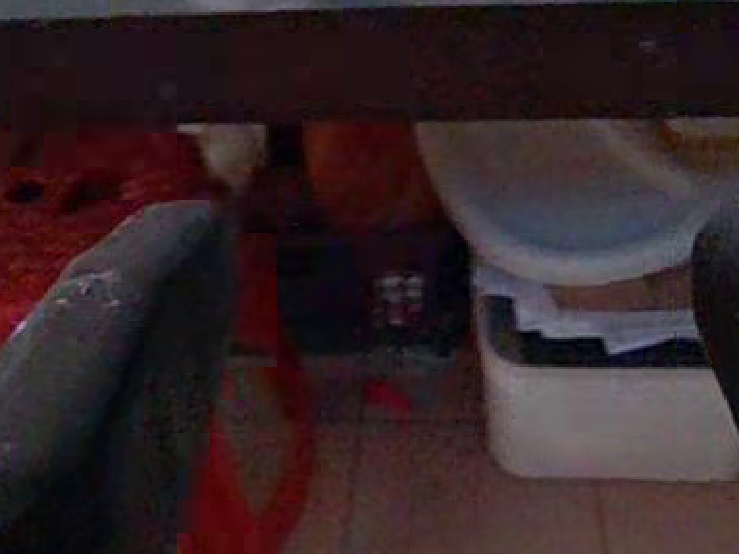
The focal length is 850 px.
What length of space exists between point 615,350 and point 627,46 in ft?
1.67

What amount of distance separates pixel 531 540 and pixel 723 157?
0.47 meters

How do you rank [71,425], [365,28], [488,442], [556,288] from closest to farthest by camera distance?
[71,425] < [365,28] < [556,288] < [488,442]

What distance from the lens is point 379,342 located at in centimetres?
108.1

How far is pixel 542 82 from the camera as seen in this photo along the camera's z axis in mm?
376

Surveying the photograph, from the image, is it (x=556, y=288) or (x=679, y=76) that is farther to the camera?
(x=556, y=288)

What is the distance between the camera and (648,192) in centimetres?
86.4

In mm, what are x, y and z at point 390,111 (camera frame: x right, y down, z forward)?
(10, -77, 391)

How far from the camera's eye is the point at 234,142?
3.018ft

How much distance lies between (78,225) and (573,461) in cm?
60.1

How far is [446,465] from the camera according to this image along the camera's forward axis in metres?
1.00

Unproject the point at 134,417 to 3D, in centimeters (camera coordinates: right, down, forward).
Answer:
(-1.9, 1.1, 7.0)

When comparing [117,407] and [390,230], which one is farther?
[390,230]

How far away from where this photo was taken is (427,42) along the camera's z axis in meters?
0.36

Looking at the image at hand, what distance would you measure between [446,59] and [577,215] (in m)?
0.51

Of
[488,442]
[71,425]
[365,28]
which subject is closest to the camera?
[71,425]

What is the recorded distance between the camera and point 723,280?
0.294 feet

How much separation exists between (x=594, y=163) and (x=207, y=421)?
0.86 meters

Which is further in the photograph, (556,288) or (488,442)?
(488,442)

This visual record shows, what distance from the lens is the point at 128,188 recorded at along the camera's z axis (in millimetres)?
656

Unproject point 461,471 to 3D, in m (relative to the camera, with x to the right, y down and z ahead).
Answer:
(0.106, 0.223, 0.996)

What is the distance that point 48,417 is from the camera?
6.4 centimetres

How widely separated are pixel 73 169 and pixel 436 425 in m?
0.55
